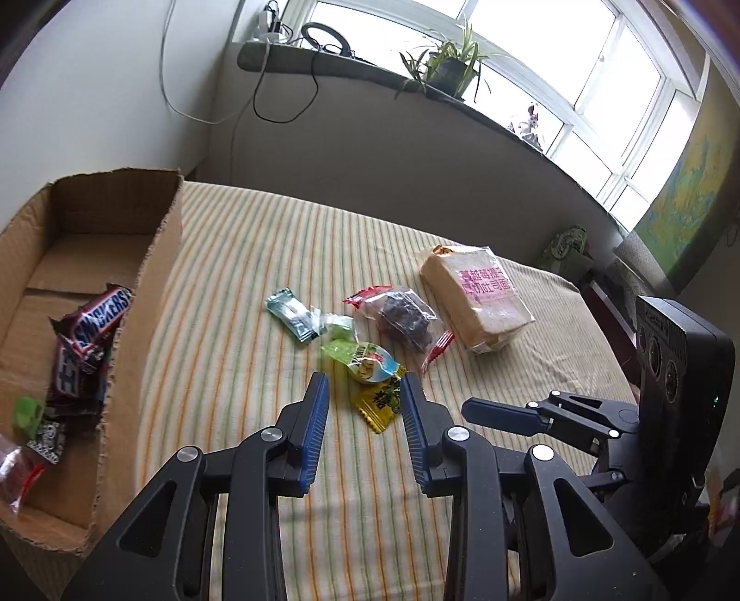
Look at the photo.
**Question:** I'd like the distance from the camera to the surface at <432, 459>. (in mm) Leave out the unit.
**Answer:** 72

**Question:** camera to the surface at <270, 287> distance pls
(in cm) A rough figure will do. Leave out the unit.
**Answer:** 21

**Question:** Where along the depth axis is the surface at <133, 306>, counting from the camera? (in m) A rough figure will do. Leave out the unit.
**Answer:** 0.10

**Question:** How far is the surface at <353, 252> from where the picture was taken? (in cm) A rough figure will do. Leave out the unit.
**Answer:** 27

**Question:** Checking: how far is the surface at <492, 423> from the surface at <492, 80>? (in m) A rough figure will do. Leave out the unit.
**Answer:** 1.57

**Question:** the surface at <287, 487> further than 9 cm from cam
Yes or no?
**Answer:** no

